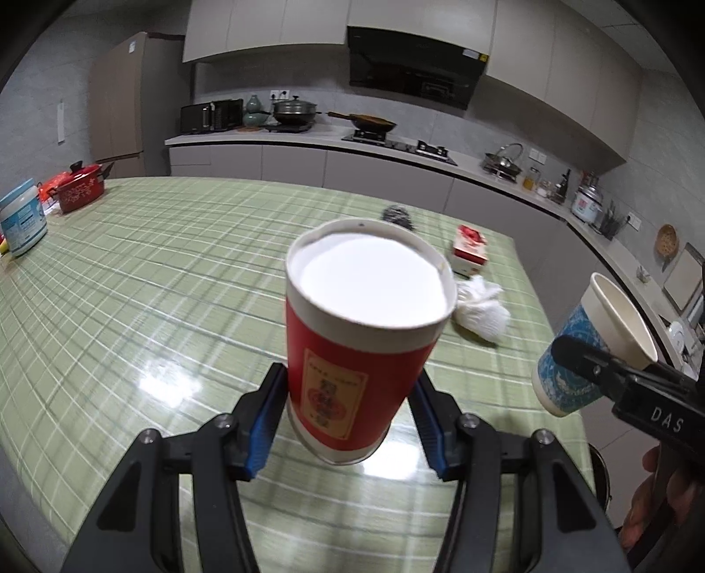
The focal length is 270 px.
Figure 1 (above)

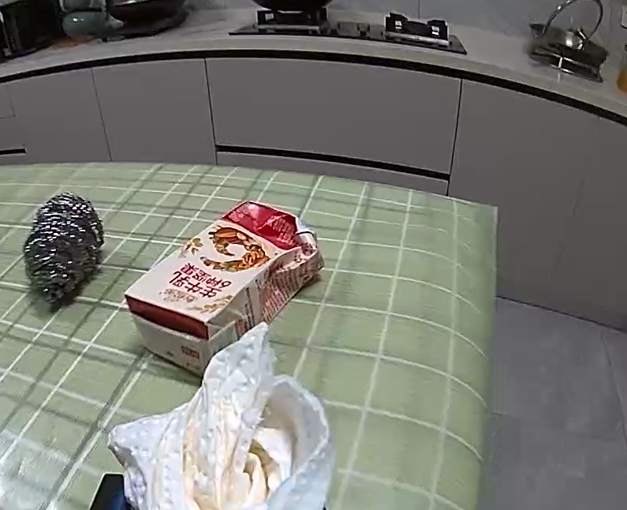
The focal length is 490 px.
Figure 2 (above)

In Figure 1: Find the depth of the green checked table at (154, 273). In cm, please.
27.6 centimeters

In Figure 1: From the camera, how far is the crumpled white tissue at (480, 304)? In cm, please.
25.2 centimeters

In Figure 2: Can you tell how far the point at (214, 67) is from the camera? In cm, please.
143.6 centimeters

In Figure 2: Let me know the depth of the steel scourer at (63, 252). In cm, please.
25.5 centimeters

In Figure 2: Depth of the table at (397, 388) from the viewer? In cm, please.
21.8 centimeters

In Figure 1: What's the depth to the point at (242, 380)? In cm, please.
19.8 centimeters

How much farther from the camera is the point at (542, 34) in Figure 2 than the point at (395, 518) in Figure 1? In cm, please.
131.3 centimeters

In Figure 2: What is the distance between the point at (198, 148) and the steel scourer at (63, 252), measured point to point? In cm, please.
143.6 centimeters

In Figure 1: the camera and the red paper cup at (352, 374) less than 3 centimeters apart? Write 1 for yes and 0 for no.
0

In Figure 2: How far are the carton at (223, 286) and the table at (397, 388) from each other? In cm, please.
9.5 centimeters

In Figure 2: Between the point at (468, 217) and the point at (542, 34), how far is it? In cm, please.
149.9 centimeters

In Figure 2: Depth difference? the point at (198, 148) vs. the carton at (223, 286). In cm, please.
139.4 centimeters

